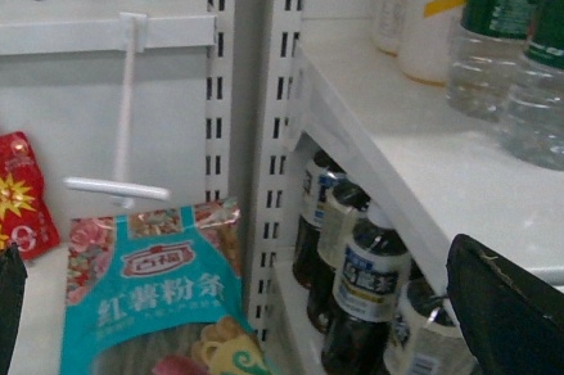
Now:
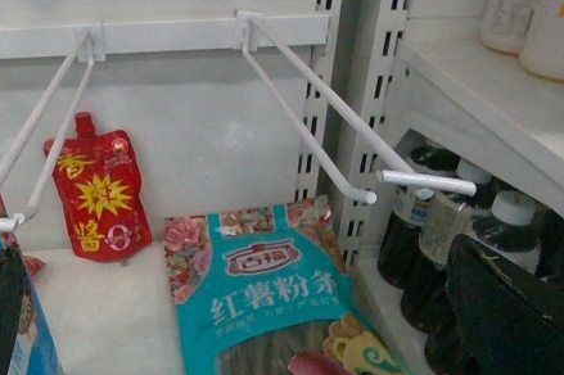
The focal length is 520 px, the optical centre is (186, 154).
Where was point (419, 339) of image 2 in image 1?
[317, 342]
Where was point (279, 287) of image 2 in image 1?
[165, 289]
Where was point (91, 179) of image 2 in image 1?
out of view
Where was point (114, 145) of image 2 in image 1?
[14, 146]
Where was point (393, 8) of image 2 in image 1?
[287, 9]
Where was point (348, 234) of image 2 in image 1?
[265, 236]
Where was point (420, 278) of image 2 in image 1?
[324, 280]
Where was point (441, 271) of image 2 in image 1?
[333, 274]
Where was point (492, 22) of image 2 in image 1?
[380, 24]
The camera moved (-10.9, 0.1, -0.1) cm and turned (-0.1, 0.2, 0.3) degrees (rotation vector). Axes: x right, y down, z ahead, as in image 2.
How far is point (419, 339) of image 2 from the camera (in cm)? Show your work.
Same point in image 1: (317, 342)
Lens distortion: small
Corrected for the turn = (317, 342) rotated by (0.1, -0.2, -0.3) degrees = (316, 340)
Parallax in x = 316 - 419 = -103 px
Pixels from centre = 316 - 186 = 130 px
Depth = (focal length · move right - pixels from centre · move ahead) / parallax = (520 · (-10.9) - 130 · (-0.1)) / (-103) = (-5668 - (-13)) / (-103) = -5655 / (-103) = 54.9 cm
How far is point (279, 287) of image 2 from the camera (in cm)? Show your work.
Same point in image 1: (165, 289)
Lens distortion: small
Corrected for the turn = (165, 289) rotated by (0.1, -0.2, -0.3) degrees = (164, 288)
Parallax in x = 164 - 279 = -115 px
Pixels from centre = 164 - 186 = -22 px
Depth = (focal length · move right - pixels from centre · move ahead) / parallax = (520 · (-10.9) - (-22) · (-0.1)) / (-115) = (-5668 - 2.2) / (-115) = -5670.2 / (-115) = 49.3 cm
